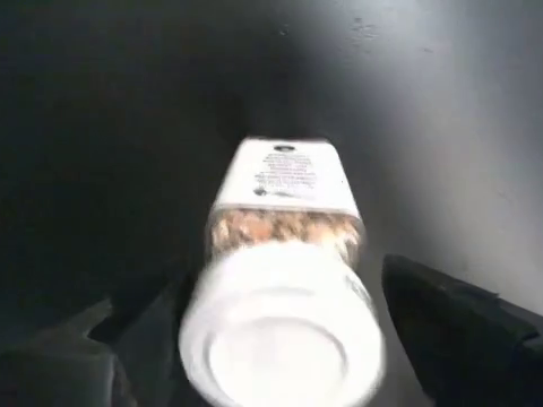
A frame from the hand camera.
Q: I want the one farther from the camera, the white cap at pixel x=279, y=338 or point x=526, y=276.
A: Point x=526, y=276
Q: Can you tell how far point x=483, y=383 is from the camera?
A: About 67 mm
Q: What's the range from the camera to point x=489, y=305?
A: About 73 mm
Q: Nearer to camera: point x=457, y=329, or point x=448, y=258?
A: Point x=457, y=329
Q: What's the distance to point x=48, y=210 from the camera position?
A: About 187 mm
